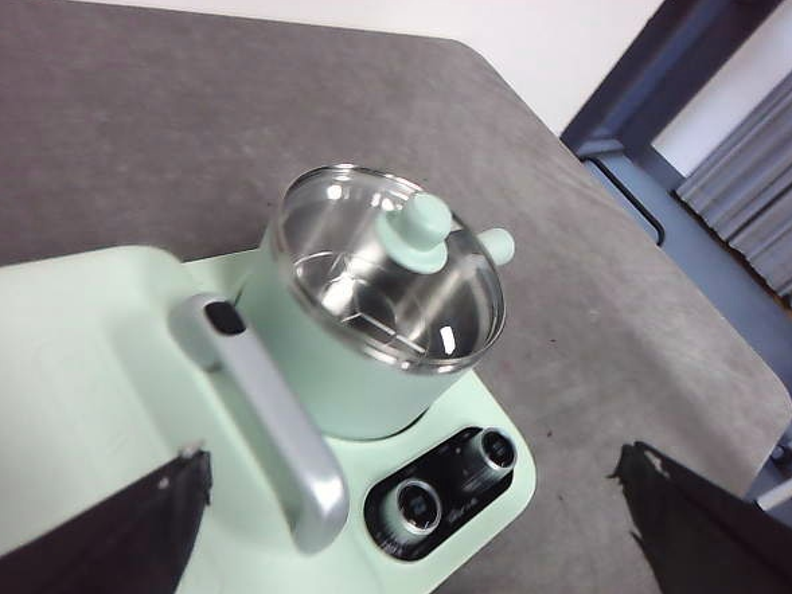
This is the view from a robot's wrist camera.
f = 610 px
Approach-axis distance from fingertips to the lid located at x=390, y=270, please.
Looks like 10.2 in.
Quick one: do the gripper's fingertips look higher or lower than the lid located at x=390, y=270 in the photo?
In the photo, the gripper's fingertips appear lower than the lid located at x=390, y=270.
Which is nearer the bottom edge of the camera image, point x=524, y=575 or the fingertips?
Point x=524, y=575 is nearer the bottom of the camera image than the fingertips.
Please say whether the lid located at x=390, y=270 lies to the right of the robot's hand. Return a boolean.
false
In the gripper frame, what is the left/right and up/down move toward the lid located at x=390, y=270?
Move the gripper 0.7 in left and 1.3 in down.
